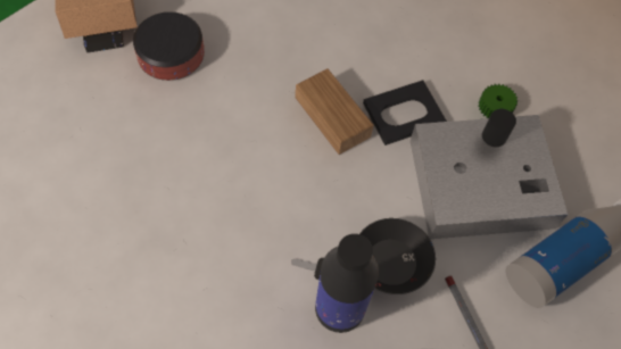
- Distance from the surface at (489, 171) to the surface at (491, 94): 0.118 meters
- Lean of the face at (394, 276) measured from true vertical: 90°
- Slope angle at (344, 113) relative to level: 0°
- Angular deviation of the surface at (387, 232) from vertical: 41°
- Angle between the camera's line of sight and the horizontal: 61°
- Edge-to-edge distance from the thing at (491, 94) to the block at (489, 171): 0.017 meters
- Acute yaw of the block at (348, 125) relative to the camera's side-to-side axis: 57°
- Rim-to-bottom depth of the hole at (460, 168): 0.009 meters
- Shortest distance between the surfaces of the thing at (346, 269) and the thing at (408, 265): 0.007 meters
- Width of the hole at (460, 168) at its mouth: 0.014 meters
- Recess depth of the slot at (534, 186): 0.032 meters
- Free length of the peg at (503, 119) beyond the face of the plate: 0.034 meters
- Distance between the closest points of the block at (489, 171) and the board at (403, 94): 0.005 meters
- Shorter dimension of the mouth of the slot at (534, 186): 0.016 meters
